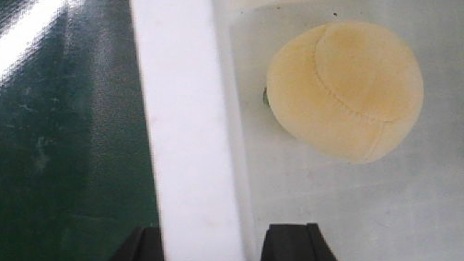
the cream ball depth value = 23.3cm.
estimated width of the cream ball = 8.4cm.
